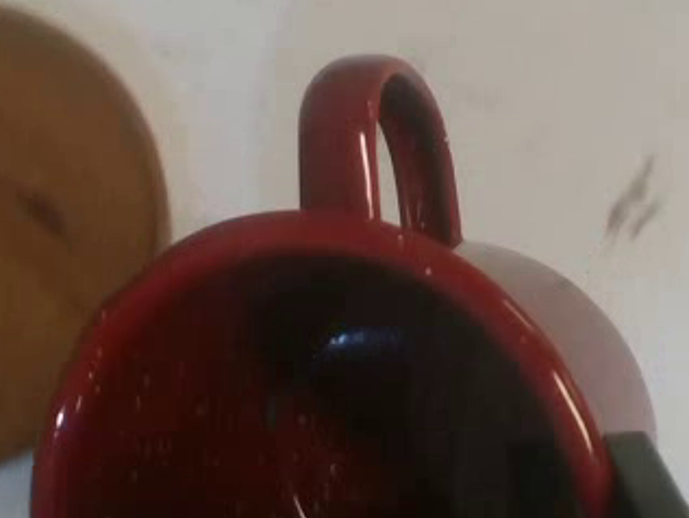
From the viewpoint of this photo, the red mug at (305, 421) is 0.25 meters away.
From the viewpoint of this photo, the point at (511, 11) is 0.40 meters away.
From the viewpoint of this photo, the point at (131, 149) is 0.39 meters away.
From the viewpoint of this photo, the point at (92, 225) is 0.39 meters away.
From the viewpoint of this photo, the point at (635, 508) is 0.16 meters away.
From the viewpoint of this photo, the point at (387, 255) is 0.18 meters away.
